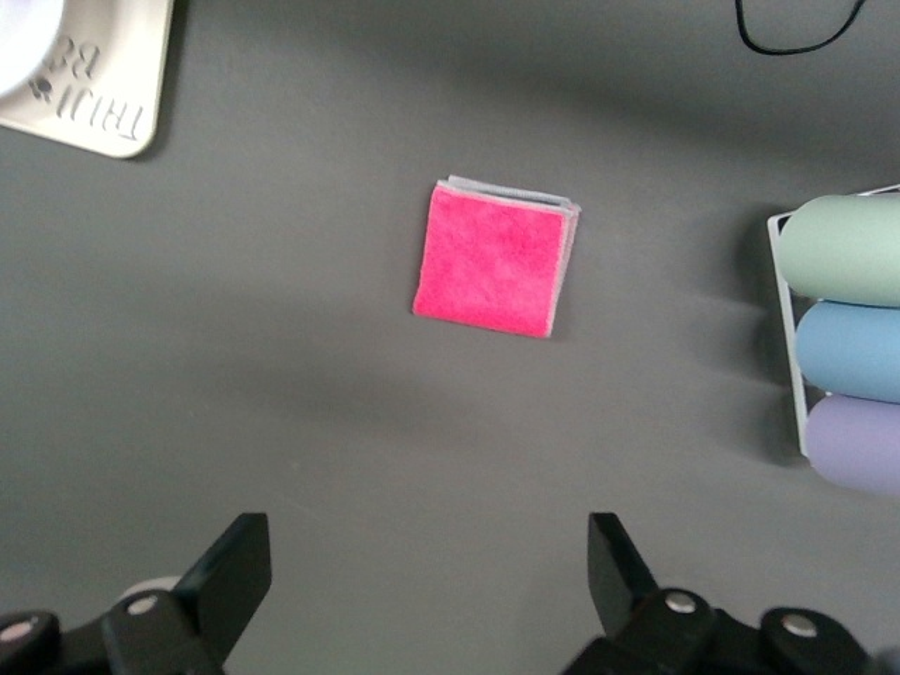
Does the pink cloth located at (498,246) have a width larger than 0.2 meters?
No

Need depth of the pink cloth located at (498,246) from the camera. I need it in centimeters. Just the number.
46.1

